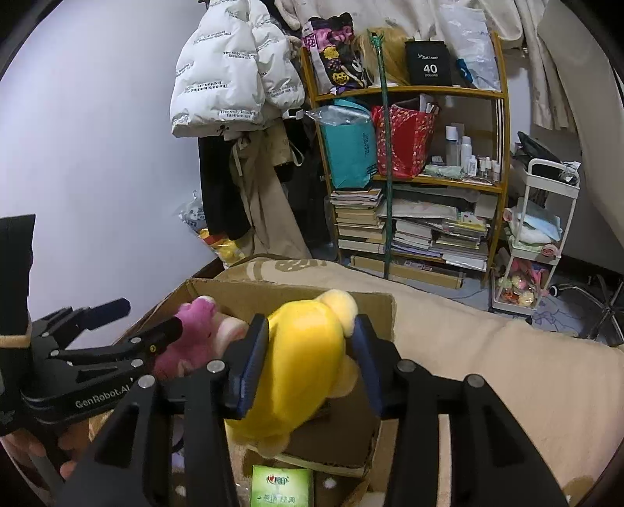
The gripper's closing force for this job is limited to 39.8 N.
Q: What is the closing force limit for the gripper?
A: The closing force limit is 39.8 N.
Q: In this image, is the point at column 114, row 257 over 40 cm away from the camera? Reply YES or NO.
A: YES.
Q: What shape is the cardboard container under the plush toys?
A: A rectangular box
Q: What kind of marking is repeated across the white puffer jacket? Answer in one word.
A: Text
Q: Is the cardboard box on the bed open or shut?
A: The cardboard box is open.
